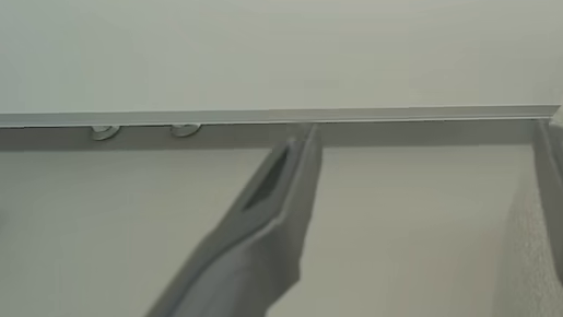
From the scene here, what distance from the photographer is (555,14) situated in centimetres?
47.4

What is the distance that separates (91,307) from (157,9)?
0.301 m

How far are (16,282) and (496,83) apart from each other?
54.3cm

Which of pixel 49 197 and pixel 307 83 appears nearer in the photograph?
pixel 307 83

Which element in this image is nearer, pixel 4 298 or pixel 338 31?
pixel 338 31

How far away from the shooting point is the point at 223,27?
1.857 feet

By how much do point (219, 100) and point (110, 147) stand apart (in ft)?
0.644

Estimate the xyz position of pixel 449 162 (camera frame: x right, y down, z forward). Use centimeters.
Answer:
(19.9, 0.7, 62.1)

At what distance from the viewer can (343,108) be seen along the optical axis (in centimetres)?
61.5

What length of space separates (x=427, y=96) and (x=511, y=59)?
0.332ft

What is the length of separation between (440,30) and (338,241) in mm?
245

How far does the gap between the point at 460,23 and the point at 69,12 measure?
0.398m

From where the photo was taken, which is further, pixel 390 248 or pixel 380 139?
pixel 380 139

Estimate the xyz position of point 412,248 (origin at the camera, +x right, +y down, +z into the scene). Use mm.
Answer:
(135, 94, 552)

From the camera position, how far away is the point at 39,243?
66.7cm

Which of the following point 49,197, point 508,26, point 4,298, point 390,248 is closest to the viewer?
point 508,26

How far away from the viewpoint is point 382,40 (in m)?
0.539

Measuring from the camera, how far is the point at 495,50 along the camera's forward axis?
1.700ft

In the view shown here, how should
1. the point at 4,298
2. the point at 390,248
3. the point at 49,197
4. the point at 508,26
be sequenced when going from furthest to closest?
the point at 49,197 > the point at 4,298 > the point at 390,248 > the point at 508,26

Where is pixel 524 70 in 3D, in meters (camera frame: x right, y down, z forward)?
(0.256, -0.092, 0.529)

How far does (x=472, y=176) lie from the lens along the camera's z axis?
599 millimetres

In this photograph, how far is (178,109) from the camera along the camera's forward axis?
662mm

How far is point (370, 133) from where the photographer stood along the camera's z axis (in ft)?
2.235
